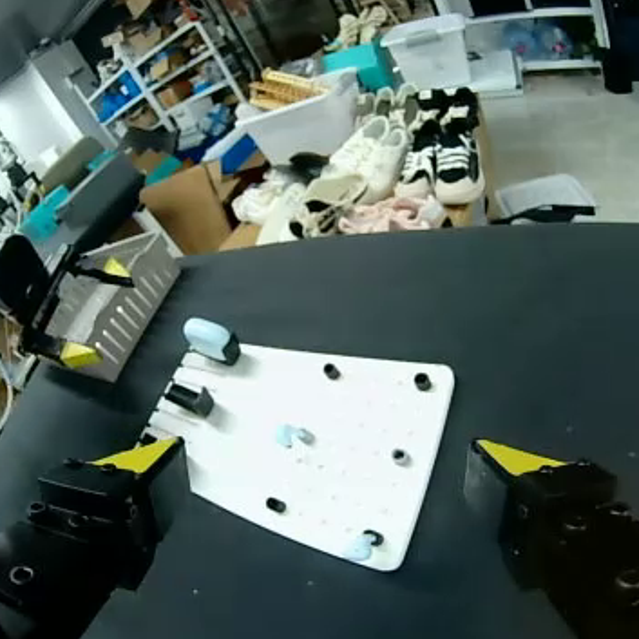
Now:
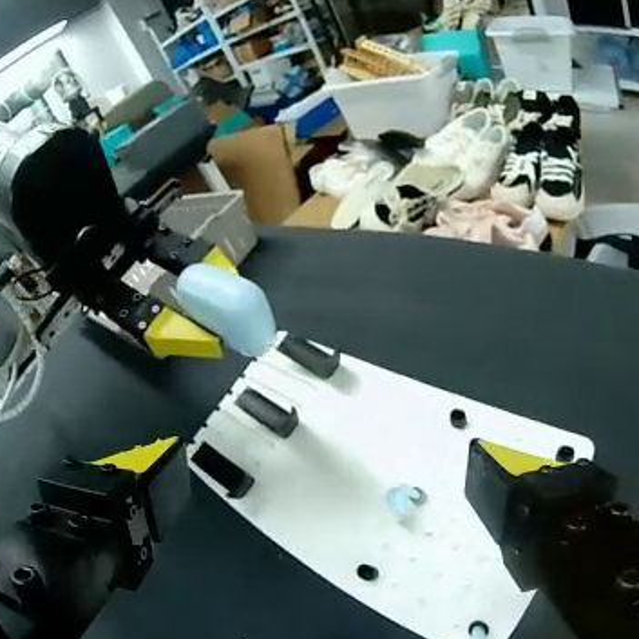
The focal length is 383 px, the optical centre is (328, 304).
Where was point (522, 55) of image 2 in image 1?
[417, 58]
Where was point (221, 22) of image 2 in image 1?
[142, 70]
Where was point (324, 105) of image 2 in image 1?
[244, 140]
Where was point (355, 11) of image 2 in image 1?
[268, 41]
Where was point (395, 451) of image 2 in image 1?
[288, 407]
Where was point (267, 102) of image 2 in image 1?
[193, 143]
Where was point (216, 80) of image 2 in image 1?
[143, 129]
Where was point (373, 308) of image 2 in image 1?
[270, 304]
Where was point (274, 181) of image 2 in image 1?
[205, 219]
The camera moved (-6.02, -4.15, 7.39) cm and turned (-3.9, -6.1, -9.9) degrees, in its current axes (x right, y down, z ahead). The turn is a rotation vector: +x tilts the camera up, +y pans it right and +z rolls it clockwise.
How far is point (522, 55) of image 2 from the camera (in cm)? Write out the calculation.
Match in image 1: (417, 58)
Lens distortion: too large to triangulate
Estimated depth ≈ 93.1 cm
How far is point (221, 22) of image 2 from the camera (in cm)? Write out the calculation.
Match in image 1: (142, 70)
Lens distortion: too large to triangulate
Estimated depth ≈ 317.6 cm
